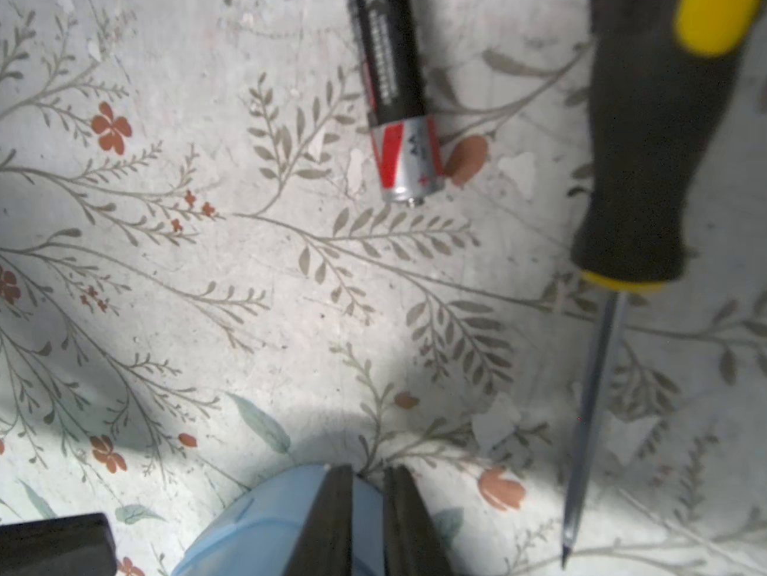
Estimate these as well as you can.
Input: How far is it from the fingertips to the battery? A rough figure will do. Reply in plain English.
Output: I estimate 0.09 m.
